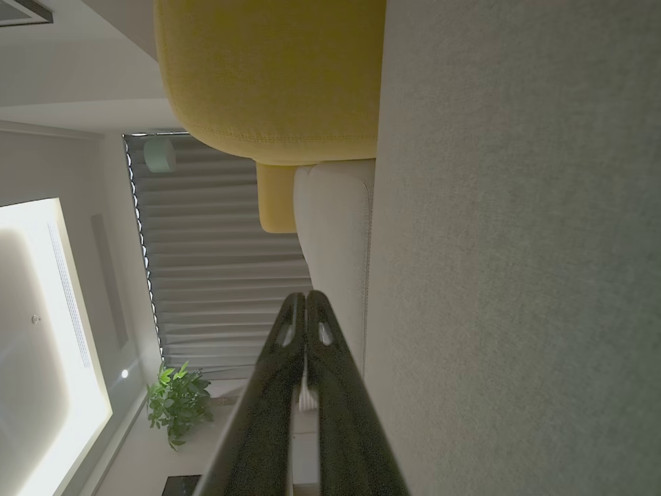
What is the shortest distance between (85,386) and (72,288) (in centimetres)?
103.3

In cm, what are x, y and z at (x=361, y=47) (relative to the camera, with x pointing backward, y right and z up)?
(-50.0, 4.2, 28.1)

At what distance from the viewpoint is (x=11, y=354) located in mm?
2184

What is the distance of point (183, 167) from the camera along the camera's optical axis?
11.834ft

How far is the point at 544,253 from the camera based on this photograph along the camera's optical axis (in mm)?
153

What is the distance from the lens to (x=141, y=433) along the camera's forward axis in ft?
10.62

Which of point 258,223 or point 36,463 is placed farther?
point 258,223

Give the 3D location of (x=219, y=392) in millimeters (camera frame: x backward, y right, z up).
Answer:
(-3963, -1371, -1782)

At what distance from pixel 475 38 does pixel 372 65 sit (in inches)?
13.43

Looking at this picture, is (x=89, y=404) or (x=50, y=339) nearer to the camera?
(x=50, y=339)

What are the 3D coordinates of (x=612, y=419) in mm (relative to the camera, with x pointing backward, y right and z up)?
(-124, 104, -63)

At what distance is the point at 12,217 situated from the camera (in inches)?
89.73

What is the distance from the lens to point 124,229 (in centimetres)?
364.7

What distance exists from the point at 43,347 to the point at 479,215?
11.469ft

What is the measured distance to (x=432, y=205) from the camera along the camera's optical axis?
9.76 inches

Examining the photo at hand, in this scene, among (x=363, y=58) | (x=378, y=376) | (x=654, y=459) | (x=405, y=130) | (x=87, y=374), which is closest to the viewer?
(x=654, y=459)

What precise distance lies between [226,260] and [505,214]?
3935mm

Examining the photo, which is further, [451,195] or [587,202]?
[451,195]

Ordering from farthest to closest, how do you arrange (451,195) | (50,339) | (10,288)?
1. (50,339)
2. (10,288)
3. (451,195)

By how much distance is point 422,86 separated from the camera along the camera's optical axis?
270 millimetres

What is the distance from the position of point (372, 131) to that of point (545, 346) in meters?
0.46

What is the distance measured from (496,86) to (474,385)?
0.534ft

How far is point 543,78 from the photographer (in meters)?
0.15
